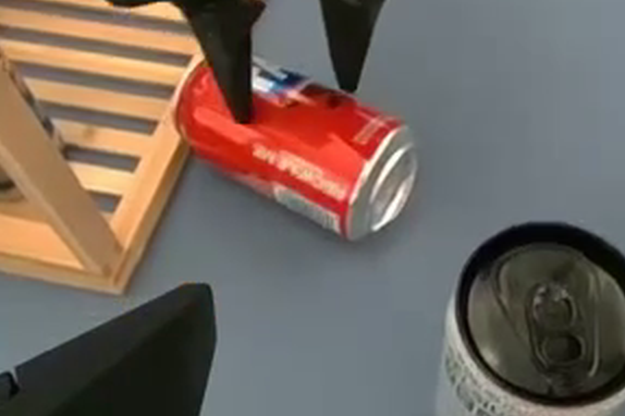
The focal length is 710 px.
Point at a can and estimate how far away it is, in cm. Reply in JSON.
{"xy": [295, 153], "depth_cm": 34.7}
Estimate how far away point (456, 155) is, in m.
0.419
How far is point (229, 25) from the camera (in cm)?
30.7
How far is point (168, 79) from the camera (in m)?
0.432
